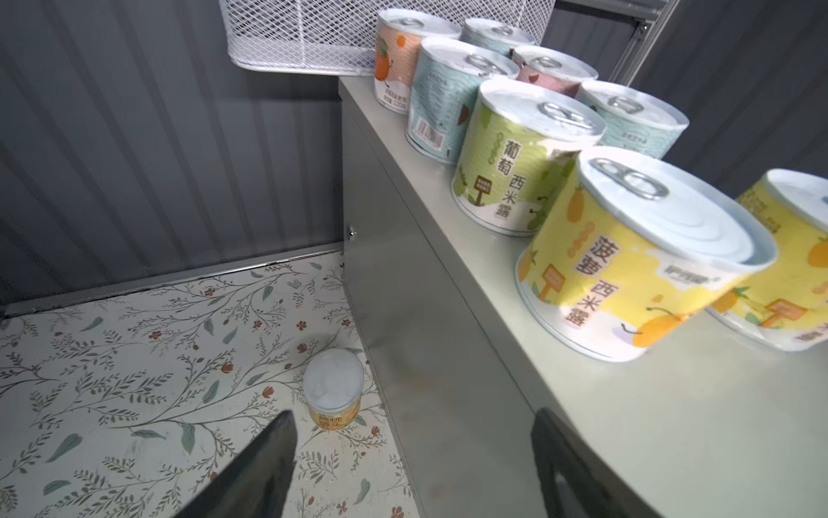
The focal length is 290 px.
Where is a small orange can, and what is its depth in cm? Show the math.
Position in the image: (333, 390)
Opposite edges: (302, 389), (362, 389)
Span in pixels = 362 - 302 = 60 px
Physical span ≈ 7.4 cm
Depth = focal length × physical span / span in pixels = 290 × 7.4 / 60 = 35.8 cm
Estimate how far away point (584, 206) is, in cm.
11.5
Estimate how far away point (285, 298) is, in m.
0.532
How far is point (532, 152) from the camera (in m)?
0.151
